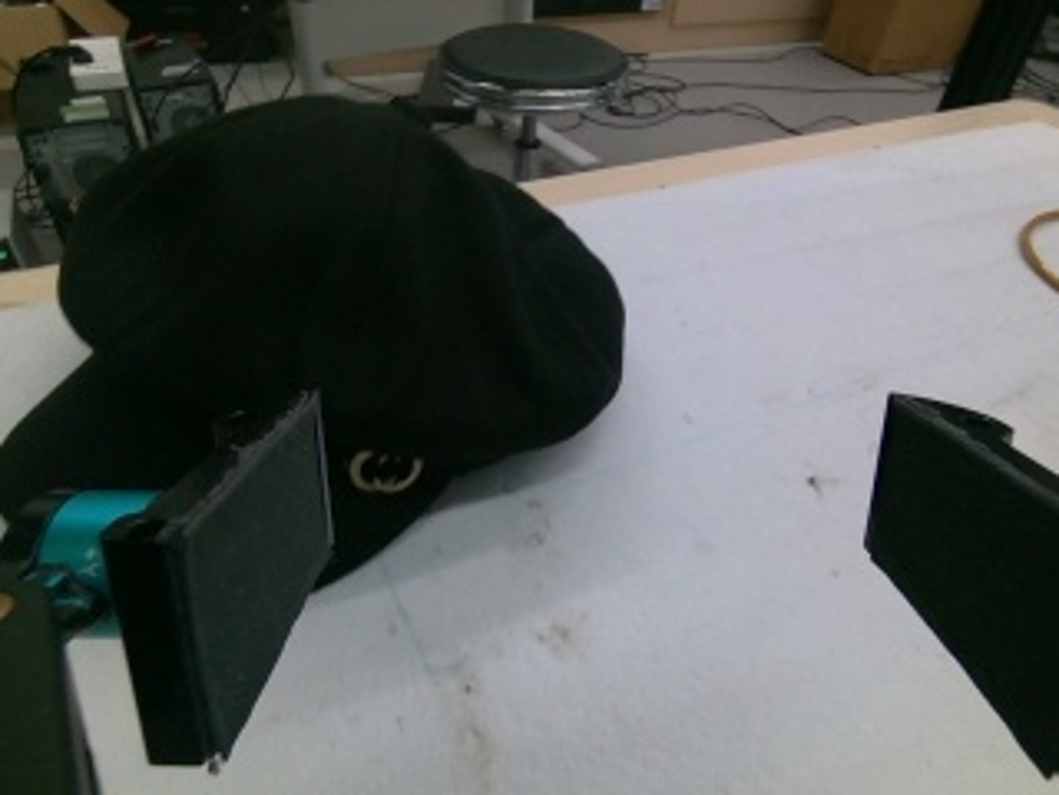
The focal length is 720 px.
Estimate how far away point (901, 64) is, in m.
2.752
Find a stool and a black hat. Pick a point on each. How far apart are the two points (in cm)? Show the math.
Stool: pixel (527, 71), depth ≈ 110.2 cm
Black hat: pixel (302, 256), depth ≈ 22.3 cm
Gap across the image ≈ 46.3 cm
Depth gap = 110.2 - 22.3 = 87.9 cm
Distance = sqrt(gap across the image^2 + depth gap^2) = sqrt(46.3^2 + 87.9^2) = 99.3 cm
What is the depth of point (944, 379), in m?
0.347
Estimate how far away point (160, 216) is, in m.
0.234
